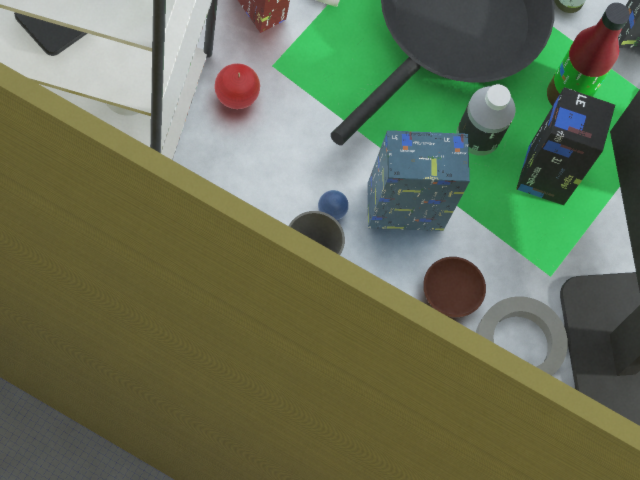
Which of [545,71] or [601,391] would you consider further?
[545,71]

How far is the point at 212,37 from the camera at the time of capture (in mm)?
1994

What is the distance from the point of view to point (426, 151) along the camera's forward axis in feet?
6.05

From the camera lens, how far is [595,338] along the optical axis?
1.96m

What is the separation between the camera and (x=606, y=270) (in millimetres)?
2003

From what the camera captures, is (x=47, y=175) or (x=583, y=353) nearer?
(x=47, y=175)

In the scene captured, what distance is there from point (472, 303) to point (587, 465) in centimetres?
54.2

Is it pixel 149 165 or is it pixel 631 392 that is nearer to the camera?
pixel 149 165

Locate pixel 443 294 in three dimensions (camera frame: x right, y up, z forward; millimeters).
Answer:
(159, -70, 1962)

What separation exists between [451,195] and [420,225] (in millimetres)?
109

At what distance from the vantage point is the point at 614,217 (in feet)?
6.66

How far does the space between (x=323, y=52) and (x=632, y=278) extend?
511mm

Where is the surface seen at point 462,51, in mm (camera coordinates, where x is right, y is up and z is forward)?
(195, 258, 2086)

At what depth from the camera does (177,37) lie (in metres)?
1.70

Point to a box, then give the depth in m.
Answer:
(565,146), 1.876 m

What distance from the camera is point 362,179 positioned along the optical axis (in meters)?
2.01

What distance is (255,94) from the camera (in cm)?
199.2

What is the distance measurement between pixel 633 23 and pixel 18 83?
0.98 m
